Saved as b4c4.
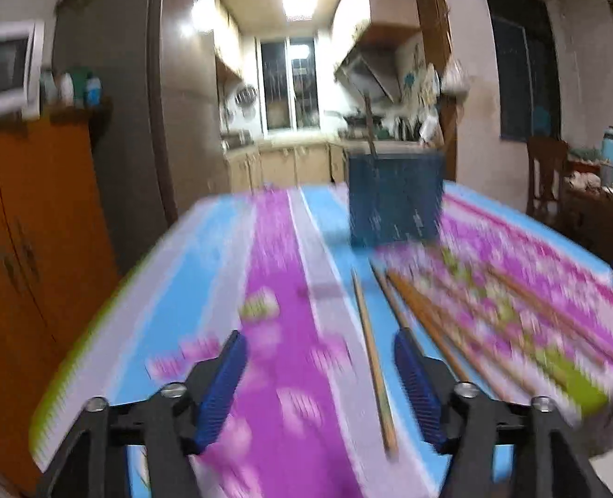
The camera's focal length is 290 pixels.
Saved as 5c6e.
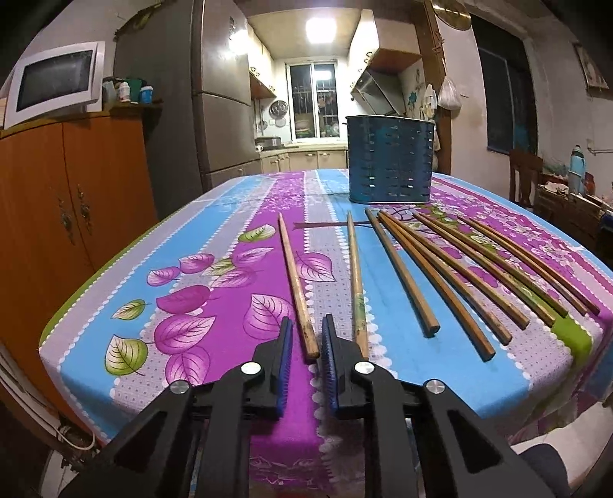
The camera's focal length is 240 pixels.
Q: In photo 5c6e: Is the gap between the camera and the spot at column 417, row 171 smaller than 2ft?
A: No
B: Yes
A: B
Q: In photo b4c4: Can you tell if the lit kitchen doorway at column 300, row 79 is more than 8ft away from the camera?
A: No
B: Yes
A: B
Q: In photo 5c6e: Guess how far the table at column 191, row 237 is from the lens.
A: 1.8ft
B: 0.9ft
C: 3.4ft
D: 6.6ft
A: B
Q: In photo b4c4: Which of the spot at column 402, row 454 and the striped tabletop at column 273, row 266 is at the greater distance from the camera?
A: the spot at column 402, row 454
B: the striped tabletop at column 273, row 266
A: B
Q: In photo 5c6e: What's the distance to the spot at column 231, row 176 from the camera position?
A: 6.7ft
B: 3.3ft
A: B
